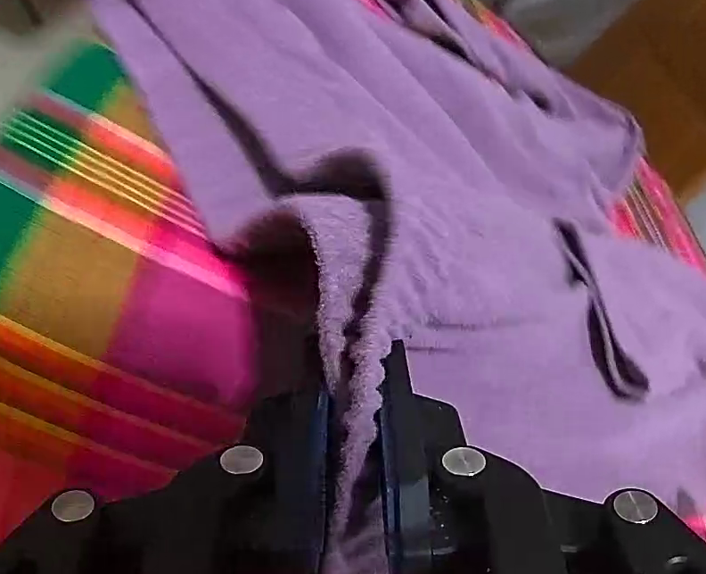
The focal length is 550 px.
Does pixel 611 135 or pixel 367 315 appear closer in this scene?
pixel 367 315

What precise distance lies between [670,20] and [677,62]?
0.814 ft

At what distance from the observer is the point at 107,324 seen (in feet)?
0.411

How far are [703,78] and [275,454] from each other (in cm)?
162.3

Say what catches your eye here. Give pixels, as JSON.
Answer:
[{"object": "purple fleece garment", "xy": [328, 95]}]

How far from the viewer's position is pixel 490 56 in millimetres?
428

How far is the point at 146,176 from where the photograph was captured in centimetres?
15.7

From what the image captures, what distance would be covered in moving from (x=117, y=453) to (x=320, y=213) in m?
0.078

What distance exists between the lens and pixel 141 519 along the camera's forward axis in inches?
2.86

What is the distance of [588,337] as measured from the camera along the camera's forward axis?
0.777 feet

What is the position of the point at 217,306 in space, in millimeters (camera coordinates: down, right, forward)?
(6, -37, 150)

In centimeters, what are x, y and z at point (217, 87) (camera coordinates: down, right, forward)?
(-6.9, -4.8, 18.0)

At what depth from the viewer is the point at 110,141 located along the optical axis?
0.155m

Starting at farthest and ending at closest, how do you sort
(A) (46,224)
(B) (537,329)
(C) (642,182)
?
1. (C) (642,182)
2. (B) (537,329)
3. (A) (46,224)

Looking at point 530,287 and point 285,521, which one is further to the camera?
point 530,287

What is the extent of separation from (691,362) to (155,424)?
0.321 metres

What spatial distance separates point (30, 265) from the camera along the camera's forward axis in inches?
4.69

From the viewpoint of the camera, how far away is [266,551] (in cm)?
6.9
